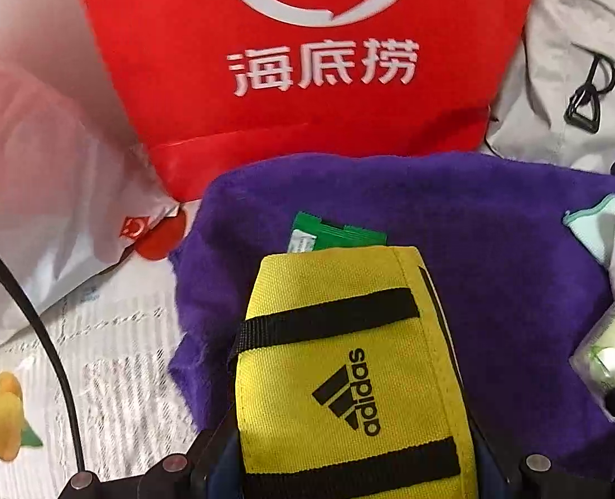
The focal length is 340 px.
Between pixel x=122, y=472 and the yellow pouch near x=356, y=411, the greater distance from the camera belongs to pixel x=122, y=472.
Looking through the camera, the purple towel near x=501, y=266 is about 18.8cm away.
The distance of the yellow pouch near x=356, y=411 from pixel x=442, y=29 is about 18.0cm.
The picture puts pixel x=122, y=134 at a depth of 19.5cm.
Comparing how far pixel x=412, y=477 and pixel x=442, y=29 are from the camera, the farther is pixel x=442, y=29.
